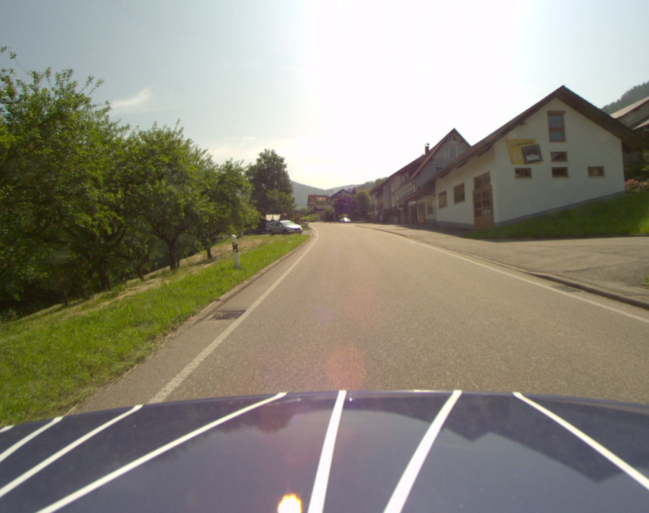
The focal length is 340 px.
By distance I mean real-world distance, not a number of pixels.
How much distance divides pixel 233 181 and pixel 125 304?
968 cm

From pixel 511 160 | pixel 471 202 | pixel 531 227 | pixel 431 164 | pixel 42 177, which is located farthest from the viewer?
pixel 431 164

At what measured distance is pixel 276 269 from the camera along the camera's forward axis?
1155 cm

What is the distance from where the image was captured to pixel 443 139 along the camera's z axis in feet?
151

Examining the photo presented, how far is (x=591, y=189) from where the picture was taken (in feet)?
67.8

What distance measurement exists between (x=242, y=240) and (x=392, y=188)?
42.3m

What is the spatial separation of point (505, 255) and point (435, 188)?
22.8 meters

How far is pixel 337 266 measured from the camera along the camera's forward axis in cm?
1168

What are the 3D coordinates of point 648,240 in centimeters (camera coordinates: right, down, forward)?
(1233, -62, 1219)

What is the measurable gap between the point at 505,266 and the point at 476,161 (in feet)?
53.0

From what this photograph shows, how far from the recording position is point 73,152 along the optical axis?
767 cm

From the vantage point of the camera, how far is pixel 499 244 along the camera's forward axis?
50.7 ft

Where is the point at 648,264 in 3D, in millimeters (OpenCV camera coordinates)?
(7802, 193, 7787)

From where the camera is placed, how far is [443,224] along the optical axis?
31.6m

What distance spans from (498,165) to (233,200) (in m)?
16.4

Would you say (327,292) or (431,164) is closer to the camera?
(327,292)

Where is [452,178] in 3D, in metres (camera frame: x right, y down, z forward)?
(11.22, -6.78, 28.32)

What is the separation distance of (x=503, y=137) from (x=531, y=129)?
2646mm

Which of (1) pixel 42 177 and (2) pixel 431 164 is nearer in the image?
(1) pixel 42 177

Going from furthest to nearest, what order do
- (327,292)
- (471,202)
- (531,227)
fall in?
(471,202) → (531,227) → (327,292)

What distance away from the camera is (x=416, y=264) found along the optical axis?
37.4 ft

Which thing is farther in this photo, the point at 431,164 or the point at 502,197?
the point at 431,164

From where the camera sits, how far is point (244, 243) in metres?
31.5
